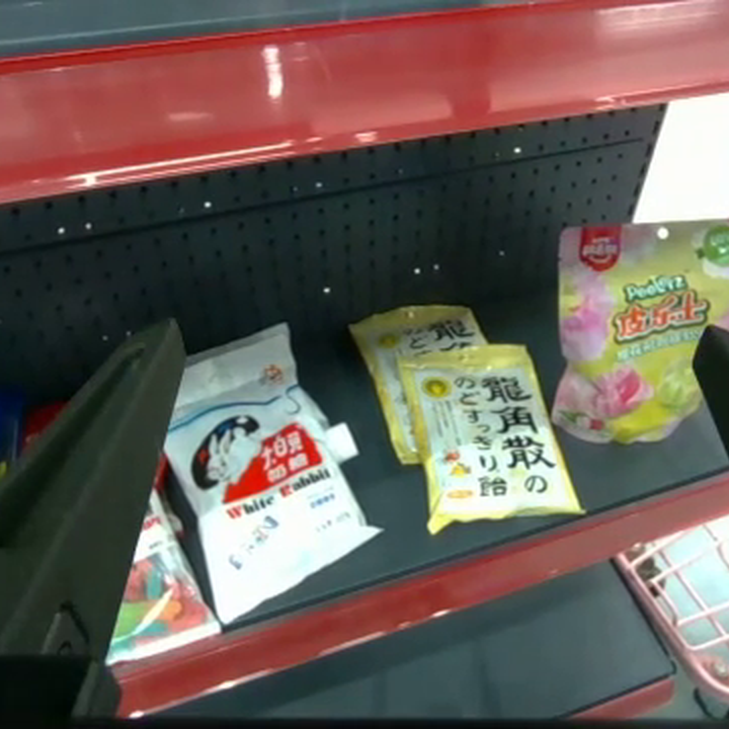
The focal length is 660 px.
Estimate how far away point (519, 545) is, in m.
0.556
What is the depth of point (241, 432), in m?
0.564
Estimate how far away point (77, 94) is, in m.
0.199
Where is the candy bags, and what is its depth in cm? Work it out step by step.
Pixel: (501, 424)
Edges: (419, 449), (550, 424)
Size in pixels = √((550 - 419)² + (449 - 424)²) = 133 px
Actual size ≈ 12.5 cm
Depth = focal length × actual size / size in pixels = 660 × 12.5 / 133 = 62.0 cm
